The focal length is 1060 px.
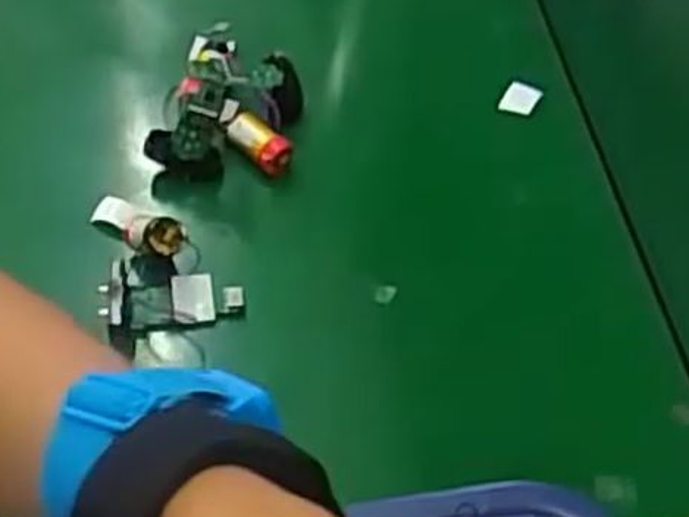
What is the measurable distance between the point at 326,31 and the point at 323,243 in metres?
0.126

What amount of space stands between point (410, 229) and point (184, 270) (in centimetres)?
10.9

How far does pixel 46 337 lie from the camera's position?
0.284 metres

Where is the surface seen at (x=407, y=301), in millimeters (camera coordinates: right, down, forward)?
(28, 20, 479)

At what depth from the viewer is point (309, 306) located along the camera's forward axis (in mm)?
482

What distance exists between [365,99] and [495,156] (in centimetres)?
7.2

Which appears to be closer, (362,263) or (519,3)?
(362,263)

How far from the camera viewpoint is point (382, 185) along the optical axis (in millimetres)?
485

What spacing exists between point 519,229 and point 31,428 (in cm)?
25.1

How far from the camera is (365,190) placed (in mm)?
484

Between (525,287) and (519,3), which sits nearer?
(525,287)

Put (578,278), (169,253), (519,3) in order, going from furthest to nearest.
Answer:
(519,3)
(578,278)
(169,253)

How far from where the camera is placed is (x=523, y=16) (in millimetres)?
533

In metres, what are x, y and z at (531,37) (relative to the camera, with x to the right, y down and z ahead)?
(0.090, -0.107, 0.519)

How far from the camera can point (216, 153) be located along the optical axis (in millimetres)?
465

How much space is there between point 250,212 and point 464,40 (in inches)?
5.64

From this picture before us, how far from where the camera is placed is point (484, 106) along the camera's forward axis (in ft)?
1.644

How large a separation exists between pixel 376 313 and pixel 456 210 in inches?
2.29

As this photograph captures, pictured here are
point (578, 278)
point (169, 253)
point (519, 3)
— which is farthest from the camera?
point (519, 3)

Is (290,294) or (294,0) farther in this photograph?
(294,0)

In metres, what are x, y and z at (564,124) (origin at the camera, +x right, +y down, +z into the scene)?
(0.099, -0.060, 0.480)

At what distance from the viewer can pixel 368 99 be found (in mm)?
511

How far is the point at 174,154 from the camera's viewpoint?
0.457 meters
